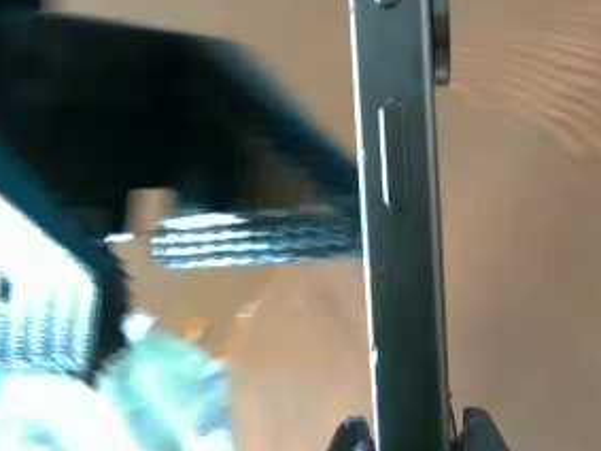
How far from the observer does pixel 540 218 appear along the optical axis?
0.454 metres

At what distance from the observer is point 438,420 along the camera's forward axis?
78 mm

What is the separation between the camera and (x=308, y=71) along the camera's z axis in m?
0.897

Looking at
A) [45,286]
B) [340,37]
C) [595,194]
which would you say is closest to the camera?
[45,286]

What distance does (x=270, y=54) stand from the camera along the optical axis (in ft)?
2.927

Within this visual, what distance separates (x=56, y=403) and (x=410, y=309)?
1.003 m

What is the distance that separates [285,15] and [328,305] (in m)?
0.387

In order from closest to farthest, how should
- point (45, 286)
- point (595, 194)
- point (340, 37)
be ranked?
point (45, 286)
point (595, 194)
point (340, 37)

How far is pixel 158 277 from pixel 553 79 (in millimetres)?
593

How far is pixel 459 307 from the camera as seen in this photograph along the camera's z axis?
1.615 feet

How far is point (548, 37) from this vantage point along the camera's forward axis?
0.556 metres

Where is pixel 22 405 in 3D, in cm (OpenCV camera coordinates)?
(-37.0, 24.2, 98.7)

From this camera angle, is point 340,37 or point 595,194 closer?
point 595,194

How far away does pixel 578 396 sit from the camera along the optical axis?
1.152 ft

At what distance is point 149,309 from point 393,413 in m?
0.898

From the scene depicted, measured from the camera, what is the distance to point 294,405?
2.229ft

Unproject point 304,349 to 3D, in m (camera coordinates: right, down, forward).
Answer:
(0.007, 0.127, 0.715)

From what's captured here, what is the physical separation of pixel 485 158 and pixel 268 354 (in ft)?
1.213

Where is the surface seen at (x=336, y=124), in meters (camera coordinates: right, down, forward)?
(0.050, -0.134, 0.914)

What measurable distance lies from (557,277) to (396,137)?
0.367 meters

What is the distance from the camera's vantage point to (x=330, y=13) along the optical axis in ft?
2.888
